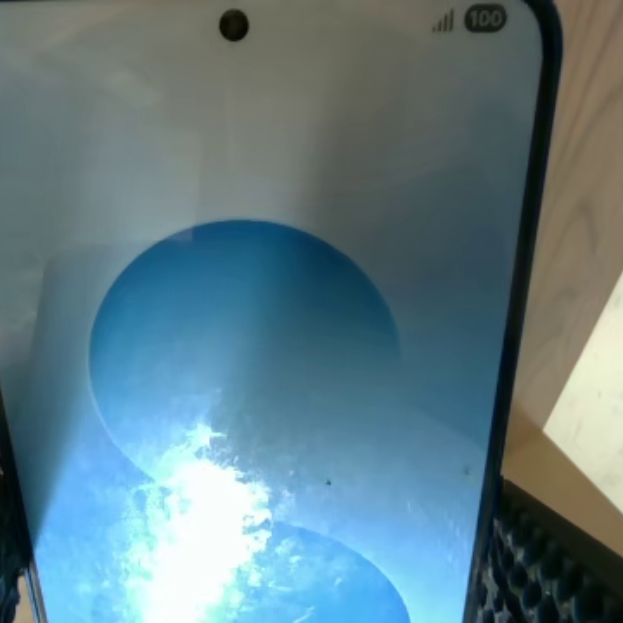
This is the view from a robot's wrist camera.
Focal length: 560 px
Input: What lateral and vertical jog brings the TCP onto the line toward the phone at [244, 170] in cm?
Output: left: 0.0 and up: 5.7
